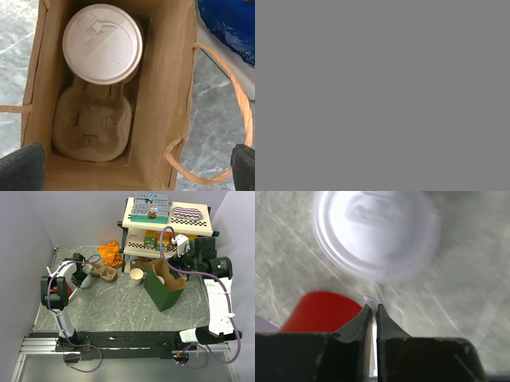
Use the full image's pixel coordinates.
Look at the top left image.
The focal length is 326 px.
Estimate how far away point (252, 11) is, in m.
0.481
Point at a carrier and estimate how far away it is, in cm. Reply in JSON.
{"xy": [90, 124], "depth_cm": 47.7}
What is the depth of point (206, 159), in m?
0.541
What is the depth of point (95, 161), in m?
0.457
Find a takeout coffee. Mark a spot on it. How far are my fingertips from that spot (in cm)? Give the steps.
Where the fingertips would meet: at (138, 150), depth ≈ 14.9 cm
Takeout coffee: at (102, 45), depth ≈ 36.0 cm
Ahead = object depth − fingertip depth = 36.0 − 14.9 = 21.1 cm
Right of the fingertips ≈ -4.7 cm
Down from the fingertips ≈ -9.0 cm
Total distance = √(ahead² + right² + down²) = √(21.1² + (-4.7)² + (-9.0)²) = 23.4 cm
